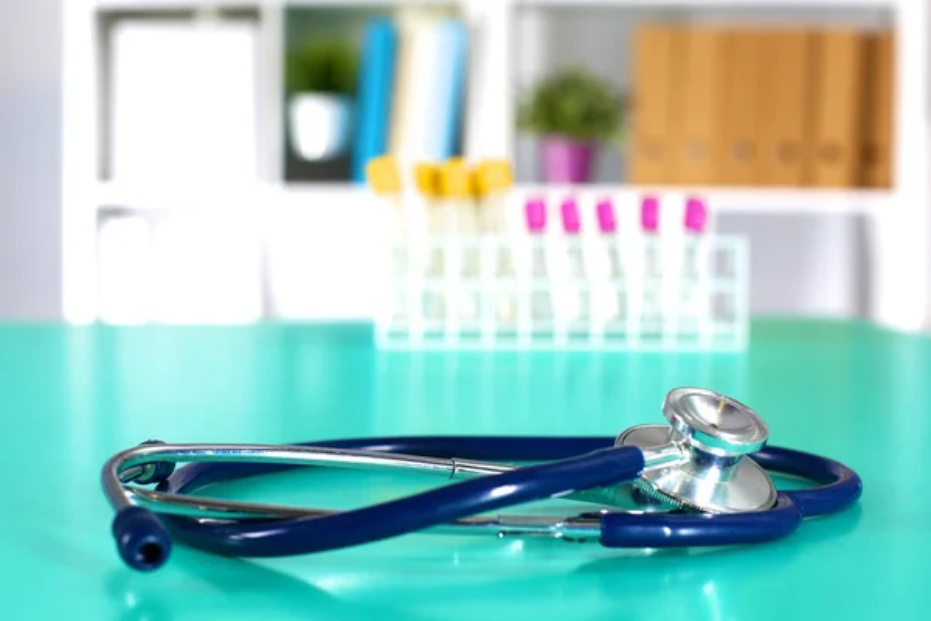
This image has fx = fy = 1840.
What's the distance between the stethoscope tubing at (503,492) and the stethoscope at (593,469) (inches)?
1.7 inches
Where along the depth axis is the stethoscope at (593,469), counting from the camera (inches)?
Approximately 29.2 inches.
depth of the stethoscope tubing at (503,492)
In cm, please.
The depth is 72.1 centimeters.
